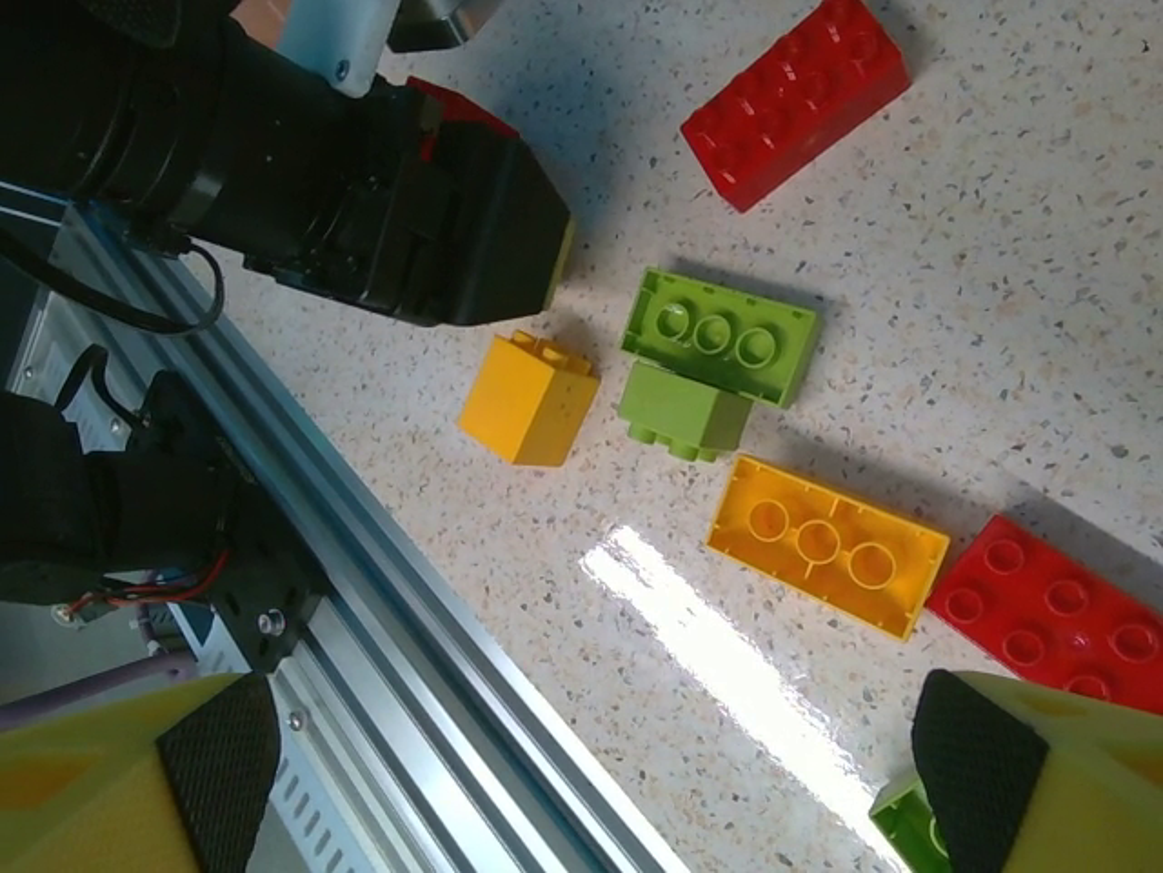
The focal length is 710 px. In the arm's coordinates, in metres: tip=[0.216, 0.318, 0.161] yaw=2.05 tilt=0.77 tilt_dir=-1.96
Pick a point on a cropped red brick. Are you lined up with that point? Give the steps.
Cropped red brick: pixel (1054, 610)
Where the gripper would land if lowered vertically: (835, 602)
Gap right in the image ~ 0.052 m
Gap up in the image ~ 0.001 m
Image right, in the arm's axes = (cos(yaw), sin(yaw)) = (cos(2.05), sin(2.05)) = (-0.461, 0.887)
Image up, in the arm's axes = (-sin(yaw), cos(yaw)) = (-0.887, -0.461)
Move = gap right * image right + gap up * image up = 0.052 * (-0.461, 0.887) + 0.001 * (-0.887, -0.461) = (-0.025, 0.046) m
Target = tip + move = (0.216, 0.318) + (-0.025, 0.046) = (0.191, 0.364) m
Distance to move = sqrt((-0.025)**2 + 0.046**2) = 0.052 m
Lined up (within 0.02 m)? 0.052 >= 0.02, so no
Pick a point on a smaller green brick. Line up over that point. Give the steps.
Smaller green brick: pixel (682, 410)
Where the gripper would land if lowered vertically: (835, 602)
Gap right in the image ~ -0.041 m
Gap up in the image ~ 0.057 m
Image right, in the arm's axes = (cos(yaw), sin(yaw)) = (cos(2.05), sin(2.05)) = (-0.461, 0.887)
Image up, in the arm's axes = (-sin(yaw), cos(yaw)) = (-0.887, -0.461)
Move = gap right * image right + gap up * image up = -0.041 * (-0.461, 0.887) + 0.057 * (-0.887, -0.461) = (-0.032, -0.063) m
Target = tip + move = (0.216, 0.318) + (-0.032, -0.063) = (0.184, 0.255) m
Distance to move = sqrt((-0.032)**2 + (-0.063)**2) = 0.071 m
Lined up before moving (within 0.02 m)? 0.071 >= 0.02, so no
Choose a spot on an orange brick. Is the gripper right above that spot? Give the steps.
Orange brick: pixel (827, 546)
Where the gripper would land if lowered vertically: (835, 602)
Gap right in the image ~ -0.002 m
Gap up in the image ~ 0.016 m
Image right, in the arm's axes = (cos(yaw), sin(yaw)) = (cos(2.05), sin(2.05)) = (-0.461, 0.887)
Image up, in the arm's axes = (-sin(yaw), cos(yaw)) = (-0.887, -0.461)
Move = gap right * image right + gap up * image up = -0.002 * (-0.461, 0.887) + 0.016 * (-0.887, -0.461) = (-0.013, -0.009) m
Target = tip + move = (0.216, 0.318) + (-0.013, -0.009) = (0.203, 0.309) m
Distance to move = sqrt((-0.013)**2 + (-0.009)**2) = 0.016 m
Lined up (within 0.02 m)? 0.016 < 0.02, so yes
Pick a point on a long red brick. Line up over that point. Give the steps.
Long red brick: pixel (795, 100)
Where the gripper would land if lowered vertically: (835, 602)
Gap right in the image ~ -0.006 m
Gap up in the image ~ 0.152 m
Image right, in the arm's axes = (cos(yaw), sin(yaw)) = (cos(2.05), sin(2.05)) = (-0.461, 0.887)
Image up, in the arm's axes = (-sin(yaw), cos(yaw)) = (-0.887, -0.461)
Move = gap right * image right + gap up * image up = -0.006 * (-0.461, 0.887) + 0.152 * (-0.887, -0.461) = (-0.132, -0.075) m
Target = tip + move = (0.216, 0.318) + (-0.132, -0.075) = (0.084, 0.243) m
Distance to move = sqrt((-0.132)**2 + (-0.075)**2) = 0.152 m
Lined up before moving (within 0.02 m)? 0.152 >= 0.02, so no
